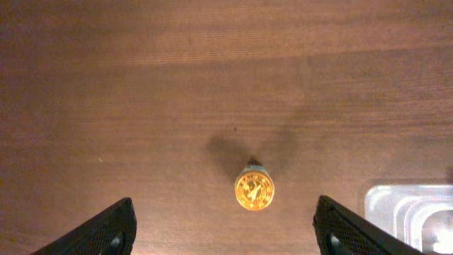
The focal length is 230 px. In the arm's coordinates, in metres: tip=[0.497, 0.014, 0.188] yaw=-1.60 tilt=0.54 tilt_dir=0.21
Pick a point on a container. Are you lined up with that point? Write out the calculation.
Container: at (407, 209)
Going straight down, the gripper lands at: (246, 169)
Error right in the picture ≈ 0.180 m
Error up in the picture ≈ -0.047 m
Picture right, in the arm's axes = (cos(yaw), sin(yaw)) = (cos(-1.60), sin(-1.60)) = (-0.029, -1.000)
Picture up, in the arm's axes = (-sin(yaw), cos(yaw)) = (1.000, -0.029)
Move = error right × picture right + error up × picture up = 0.180 × (-0.029, -1.000) + (-0.047) × (1.000, -0.029) = (-0.052, -0.179) m
Target = tip + move = (0.497, 0.014) + (-0.052, -0.179) = (0.445, -0.165) m
Length of the move = √((-0.052)² + (-0.179)²) = 0.186 m
Lined up (within 0.02 m)? 0.186 ≥ 0.02, so no
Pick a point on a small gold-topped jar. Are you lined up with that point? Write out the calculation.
Small gold-topped jar: at (255, 193)
Going straight down, the gripper lands at: (246, 169)
Error right in the picture ≈ 0.010 m
Error up in the picture ≈ -0.022 m
Picture right, in the arm's axes = (cos(yaw), sin(yaw)) = (cos(-1.60), sin(-1.60)) = (-0.029, -1.000)
Picture up, in the arm's axes = (-sin(yaw), cos(yaw)) = (1.000, -0.029)
Move = error right × picture right + error up × picture up = 0.010 × (-0.029, -1.000) + (-0.022) × (1.000, -0.029) = (-0.022, -0.009) m
Target = tip + move = (0.497, 0.014) + (-0.022, -0.009) = (0.475, 0.005) m
Length of the move = √((-0.022)² + (-0.009)²) = 0.024 m
Lined up (within 0.02 m)? 0.024 ≥ 0.02, so no
